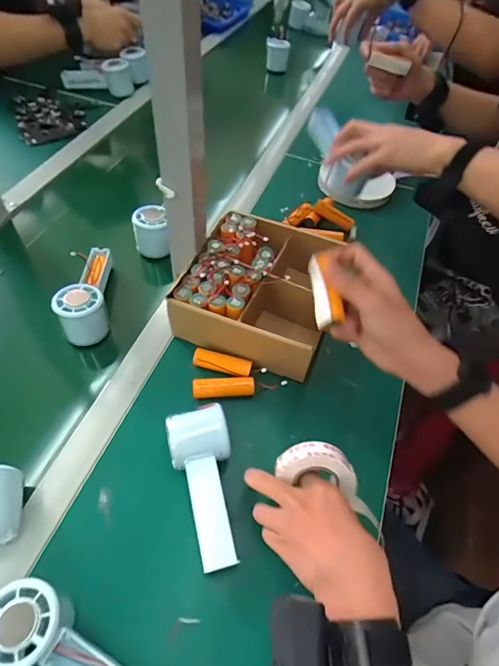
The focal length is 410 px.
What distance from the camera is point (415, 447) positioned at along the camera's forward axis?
36.24 inches

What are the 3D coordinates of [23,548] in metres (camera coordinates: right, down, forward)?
(-0.219, 0.208, 0.398)

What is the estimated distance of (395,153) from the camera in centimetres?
51.8

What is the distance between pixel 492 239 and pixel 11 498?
30.45 inches

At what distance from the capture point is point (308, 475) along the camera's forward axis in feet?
1.228

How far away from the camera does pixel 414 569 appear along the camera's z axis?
48.1cm

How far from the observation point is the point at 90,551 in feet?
1.244

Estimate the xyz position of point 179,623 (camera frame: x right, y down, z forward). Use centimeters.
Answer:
(-6.1, 25.3, 35.8)

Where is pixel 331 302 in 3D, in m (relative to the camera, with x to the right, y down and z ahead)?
(0.073, -0.027, 0.366)

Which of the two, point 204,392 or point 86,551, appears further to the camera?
point 204,392

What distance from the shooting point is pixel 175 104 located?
38.5 cm

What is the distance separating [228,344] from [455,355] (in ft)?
0.810

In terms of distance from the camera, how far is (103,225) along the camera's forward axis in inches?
54.80

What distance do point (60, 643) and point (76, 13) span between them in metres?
1.036

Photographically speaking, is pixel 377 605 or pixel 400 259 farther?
pixel 400 259

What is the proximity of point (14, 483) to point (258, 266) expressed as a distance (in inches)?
13.84

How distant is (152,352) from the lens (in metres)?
0.512

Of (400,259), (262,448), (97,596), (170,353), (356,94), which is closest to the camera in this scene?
(97,596)

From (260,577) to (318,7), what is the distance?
1.866m

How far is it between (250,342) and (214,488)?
16.4cm

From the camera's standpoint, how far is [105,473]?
0.427 m

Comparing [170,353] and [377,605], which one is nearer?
[377,605]

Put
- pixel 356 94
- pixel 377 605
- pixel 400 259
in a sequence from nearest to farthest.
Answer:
pixel 377 605
pixel 400 259
pixel 356 94
